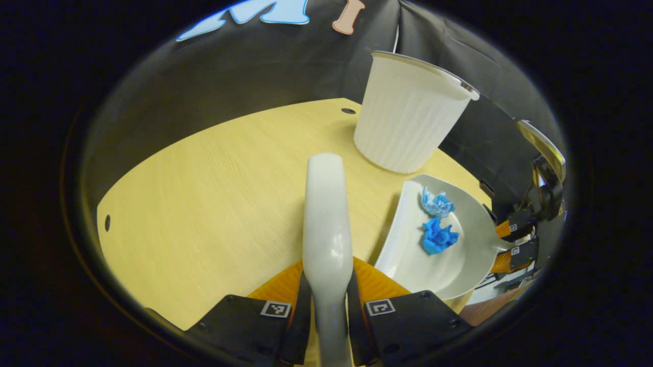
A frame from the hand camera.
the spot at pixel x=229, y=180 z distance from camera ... 27.1 cm
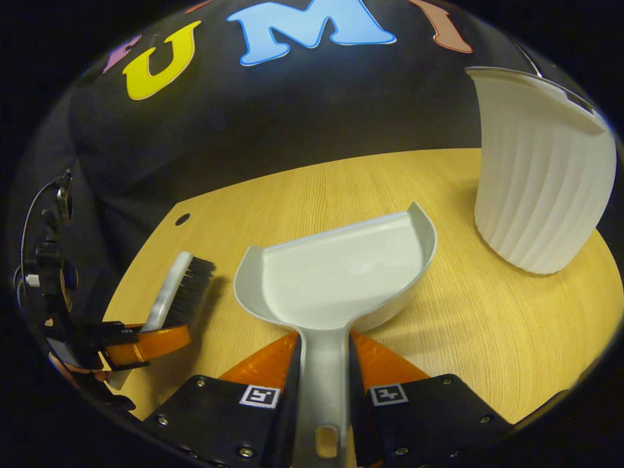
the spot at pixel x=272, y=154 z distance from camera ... 52.6 cm
